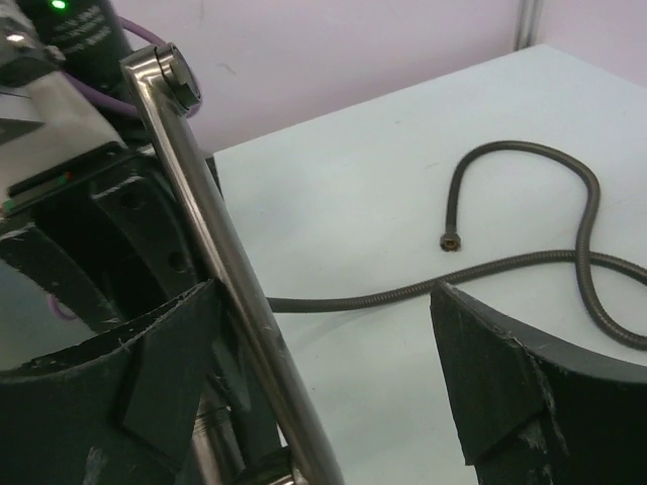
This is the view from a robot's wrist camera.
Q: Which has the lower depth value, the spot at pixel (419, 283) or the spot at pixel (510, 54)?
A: The spot at pixel (419, 283)
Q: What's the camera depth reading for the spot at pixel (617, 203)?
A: 47.9 centimetres
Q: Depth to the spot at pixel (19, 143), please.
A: 14.7 centimetres
